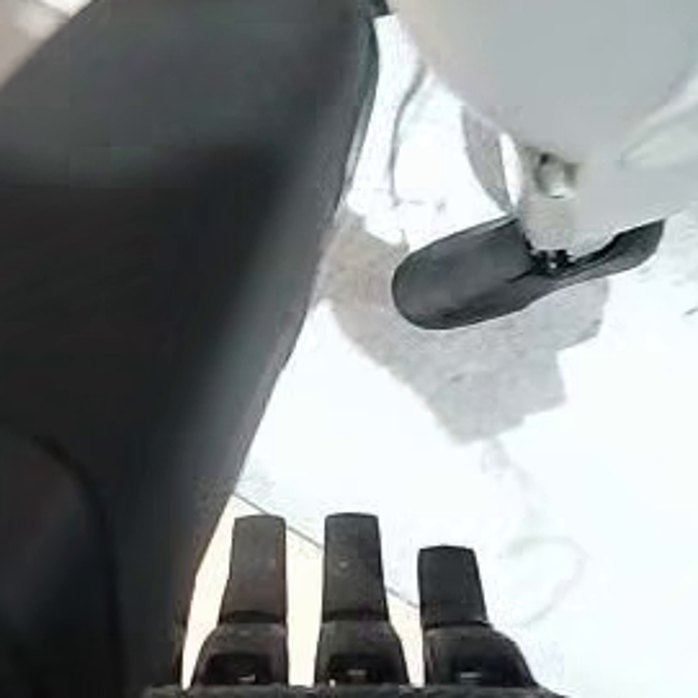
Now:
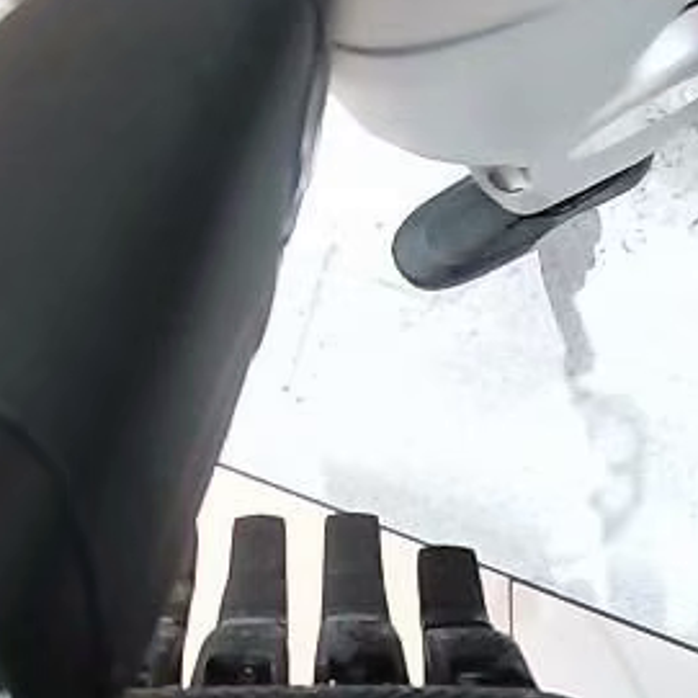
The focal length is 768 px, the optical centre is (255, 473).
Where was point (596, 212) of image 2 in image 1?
[597, 283]
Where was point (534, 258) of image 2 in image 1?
[527, 317]
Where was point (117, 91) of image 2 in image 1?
moved
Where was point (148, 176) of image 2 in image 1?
on the gripper
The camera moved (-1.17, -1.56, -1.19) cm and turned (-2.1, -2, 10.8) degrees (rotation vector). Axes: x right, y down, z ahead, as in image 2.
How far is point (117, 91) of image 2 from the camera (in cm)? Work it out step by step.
Match in image 1: it moved, so can't triangulate
Estimated depth ≈ 6.4 cm
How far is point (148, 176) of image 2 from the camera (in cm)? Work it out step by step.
Match in image 1: it moves with the camera, so can't triangulate
Estimated depth ≈ 6.1 cm
